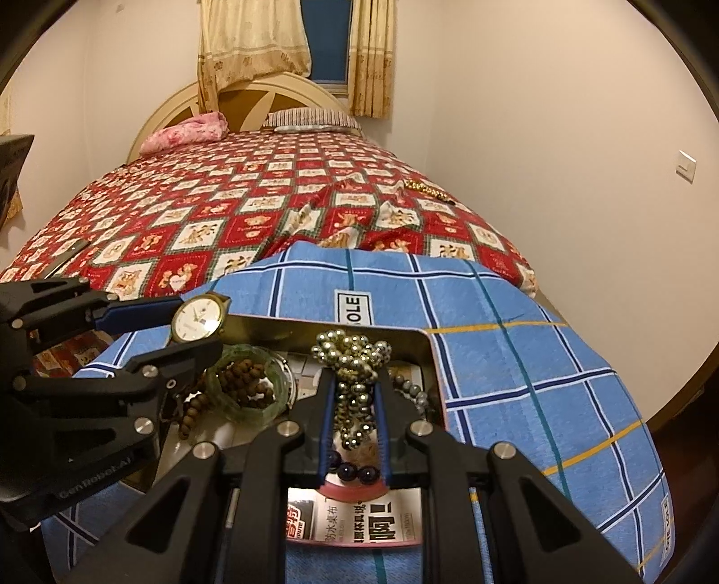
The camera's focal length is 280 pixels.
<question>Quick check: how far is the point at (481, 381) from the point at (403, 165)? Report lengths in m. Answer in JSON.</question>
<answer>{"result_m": 0.959}</answer>
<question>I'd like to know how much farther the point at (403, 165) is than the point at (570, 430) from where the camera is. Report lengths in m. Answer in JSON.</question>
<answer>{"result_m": 0.784}</answer>
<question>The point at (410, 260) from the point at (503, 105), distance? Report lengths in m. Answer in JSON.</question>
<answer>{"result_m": 1.583}</answer>
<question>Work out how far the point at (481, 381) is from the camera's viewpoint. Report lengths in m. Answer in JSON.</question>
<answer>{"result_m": 0.216}</answer>
